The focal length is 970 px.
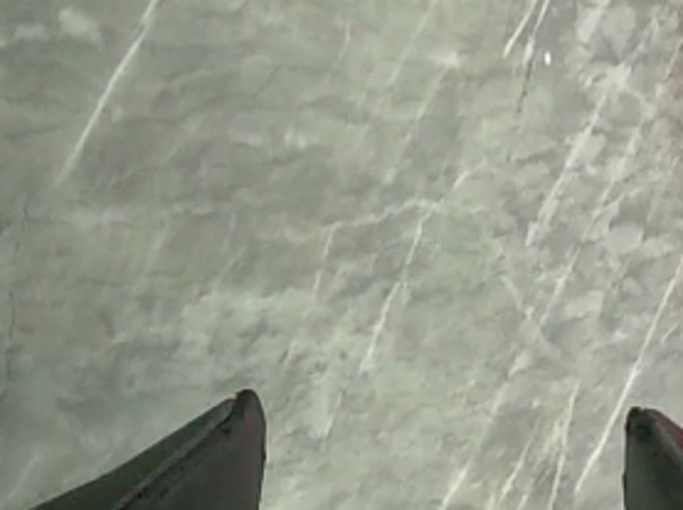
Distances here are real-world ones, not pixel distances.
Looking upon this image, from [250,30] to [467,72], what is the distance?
0.254ft

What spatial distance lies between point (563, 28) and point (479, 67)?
1.71 inches

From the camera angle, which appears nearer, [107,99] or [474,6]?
[107,99]

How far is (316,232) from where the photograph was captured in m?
0.251

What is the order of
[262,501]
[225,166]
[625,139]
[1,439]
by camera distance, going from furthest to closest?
[625,139] > [262,501] > [225,166] > [1,439]

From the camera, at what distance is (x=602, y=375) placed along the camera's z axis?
1.211 feet

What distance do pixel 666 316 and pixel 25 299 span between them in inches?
11.12

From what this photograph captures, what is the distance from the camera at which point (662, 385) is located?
1.341ft

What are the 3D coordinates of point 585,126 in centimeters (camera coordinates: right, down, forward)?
(8.4, -4.4, 32.5)

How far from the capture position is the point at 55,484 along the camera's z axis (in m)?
0.213

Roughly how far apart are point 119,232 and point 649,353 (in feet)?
0.847

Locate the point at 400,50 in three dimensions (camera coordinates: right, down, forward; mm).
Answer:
(16, -54, 258)

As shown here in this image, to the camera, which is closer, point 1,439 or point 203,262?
point 1,439

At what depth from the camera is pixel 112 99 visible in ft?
0.673

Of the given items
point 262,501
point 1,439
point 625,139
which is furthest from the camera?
point 625,139

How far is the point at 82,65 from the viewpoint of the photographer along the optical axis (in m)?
0.199

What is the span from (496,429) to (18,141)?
192 millimetres

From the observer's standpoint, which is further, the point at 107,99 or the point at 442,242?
the point at 442,242

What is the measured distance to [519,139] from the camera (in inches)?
11.84

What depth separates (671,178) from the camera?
0.377m

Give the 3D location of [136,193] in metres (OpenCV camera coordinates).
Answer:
(-0.042, -0.013, 0.213)

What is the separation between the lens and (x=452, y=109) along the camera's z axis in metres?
0.277

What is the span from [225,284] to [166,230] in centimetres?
2.2
